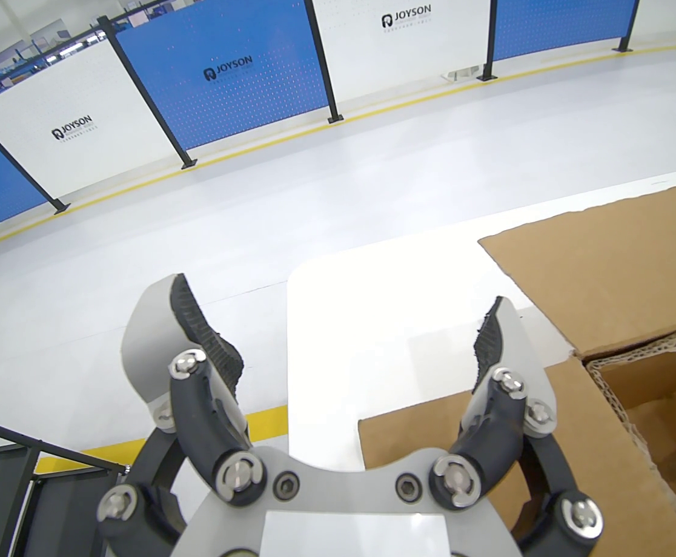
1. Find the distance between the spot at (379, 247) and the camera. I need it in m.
about 0.5 m
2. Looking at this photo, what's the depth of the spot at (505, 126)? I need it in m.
about 1.9 m
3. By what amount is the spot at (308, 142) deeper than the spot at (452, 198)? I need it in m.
about 0.8 m
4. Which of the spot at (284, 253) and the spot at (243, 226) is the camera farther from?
the spot at (243, 226)
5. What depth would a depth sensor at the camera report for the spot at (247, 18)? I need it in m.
about 2.0 m
